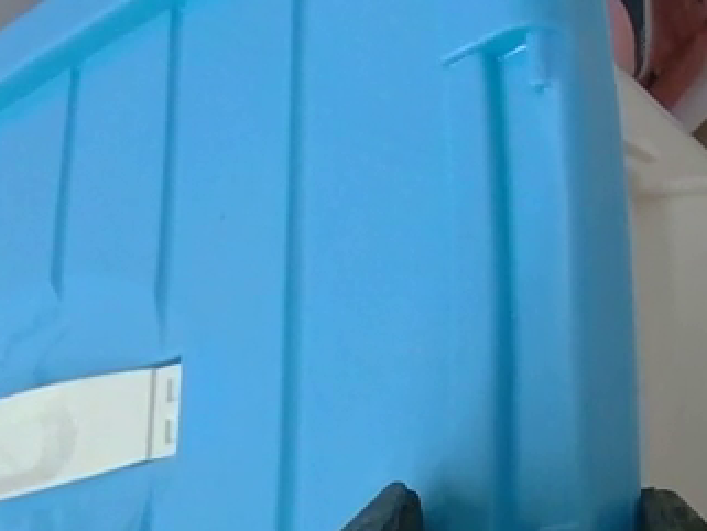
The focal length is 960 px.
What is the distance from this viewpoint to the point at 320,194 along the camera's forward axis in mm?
186

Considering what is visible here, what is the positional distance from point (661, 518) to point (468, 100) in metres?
0.073

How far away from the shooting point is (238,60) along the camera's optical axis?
0.713ft

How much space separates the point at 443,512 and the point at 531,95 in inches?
2.57

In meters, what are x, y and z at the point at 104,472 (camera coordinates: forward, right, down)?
(0.213, -0.051, 0.044)

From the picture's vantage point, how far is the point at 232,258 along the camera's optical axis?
0.200 metres

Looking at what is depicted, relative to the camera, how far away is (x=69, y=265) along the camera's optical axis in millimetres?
245

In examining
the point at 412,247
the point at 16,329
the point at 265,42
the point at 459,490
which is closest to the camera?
the point at 459,490

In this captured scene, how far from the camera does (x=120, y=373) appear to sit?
0.715ft

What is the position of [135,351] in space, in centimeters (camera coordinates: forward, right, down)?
(21.6, -4.5, 1.9)

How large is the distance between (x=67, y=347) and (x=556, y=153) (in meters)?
0.138

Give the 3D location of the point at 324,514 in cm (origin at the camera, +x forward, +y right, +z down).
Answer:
(16.4, -0.5, 4.3)

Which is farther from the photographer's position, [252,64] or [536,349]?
[252,64]

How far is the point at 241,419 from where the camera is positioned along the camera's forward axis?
0.610ft

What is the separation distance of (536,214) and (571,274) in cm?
1.2

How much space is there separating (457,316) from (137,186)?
112mm

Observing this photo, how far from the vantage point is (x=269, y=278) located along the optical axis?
190 mm

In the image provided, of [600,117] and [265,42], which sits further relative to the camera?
[265,42]

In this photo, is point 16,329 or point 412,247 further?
point 16,329

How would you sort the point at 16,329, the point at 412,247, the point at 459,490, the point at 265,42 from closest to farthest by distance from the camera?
the point at 459,490 < the point at 412,247 < the point at 265,42 < the point at 16,329

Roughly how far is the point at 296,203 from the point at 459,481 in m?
0.074

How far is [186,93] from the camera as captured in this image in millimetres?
229

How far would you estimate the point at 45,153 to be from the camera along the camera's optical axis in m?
0.270
